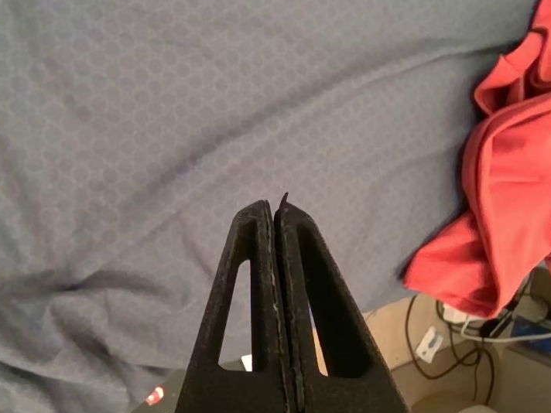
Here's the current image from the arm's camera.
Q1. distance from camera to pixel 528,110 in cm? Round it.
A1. The depth is 32 cm.

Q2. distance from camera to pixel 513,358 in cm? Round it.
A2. The depth is 138 cm.

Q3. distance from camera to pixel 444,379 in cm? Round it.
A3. The depth is 130 cm.

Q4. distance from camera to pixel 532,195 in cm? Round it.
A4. The depth is 36 cm.

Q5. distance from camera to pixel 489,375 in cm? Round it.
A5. The depth is 140 cm.

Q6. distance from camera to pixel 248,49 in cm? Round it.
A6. The depth is 24 cm.

